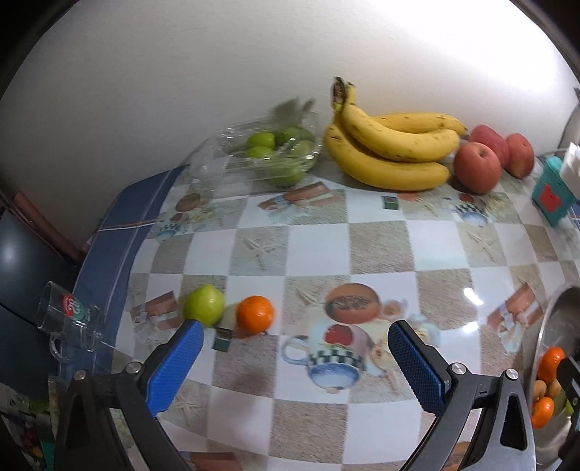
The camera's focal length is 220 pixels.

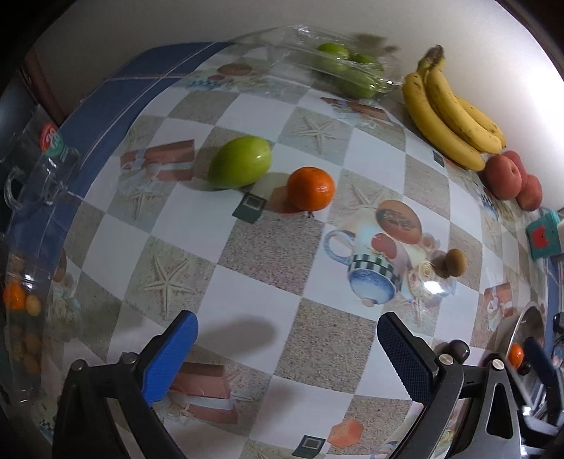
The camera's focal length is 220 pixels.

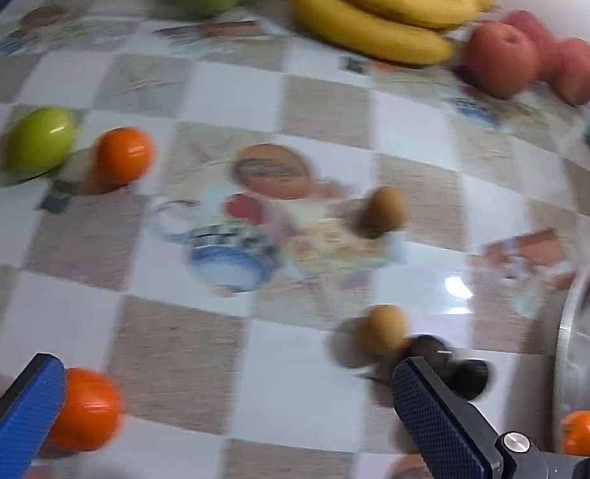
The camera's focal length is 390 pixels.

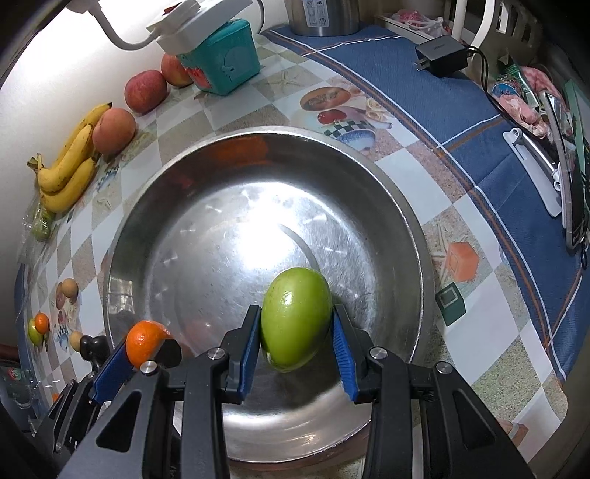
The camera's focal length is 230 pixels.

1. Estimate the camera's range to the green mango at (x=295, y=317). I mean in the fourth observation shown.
Close to 10.1 cm.
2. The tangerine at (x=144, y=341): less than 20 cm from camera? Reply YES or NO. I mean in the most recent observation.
YES
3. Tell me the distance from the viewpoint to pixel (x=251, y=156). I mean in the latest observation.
Maybe 15.9 cm.
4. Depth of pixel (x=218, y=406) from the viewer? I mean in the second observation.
Maybe 12.4 cm.
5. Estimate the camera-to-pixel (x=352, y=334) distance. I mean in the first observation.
Depth: 18.7 cm.
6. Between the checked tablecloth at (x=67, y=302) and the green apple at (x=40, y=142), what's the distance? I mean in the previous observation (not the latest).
The distance is about 9.6 cm.
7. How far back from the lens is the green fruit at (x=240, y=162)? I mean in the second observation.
14.5 cm, roughly.
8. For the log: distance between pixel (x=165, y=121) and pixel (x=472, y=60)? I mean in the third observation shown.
~27.4 cm
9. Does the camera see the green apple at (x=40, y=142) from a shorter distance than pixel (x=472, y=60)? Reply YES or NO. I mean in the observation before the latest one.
YES
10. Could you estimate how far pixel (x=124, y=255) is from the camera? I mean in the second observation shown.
Estimated at 14.8 cm.
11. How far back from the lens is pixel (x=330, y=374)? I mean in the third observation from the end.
Its depth is about 14.0 cm.
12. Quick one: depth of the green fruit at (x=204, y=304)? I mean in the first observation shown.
19.8 cm from the camera.
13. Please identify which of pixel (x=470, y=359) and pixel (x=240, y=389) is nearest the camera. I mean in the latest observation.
Pretty sure it's pixel (x=240, y=389).
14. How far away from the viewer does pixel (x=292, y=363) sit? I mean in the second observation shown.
Close to 14.0 cm.
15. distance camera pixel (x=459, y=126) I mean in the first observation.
21.3 cm from the camera.
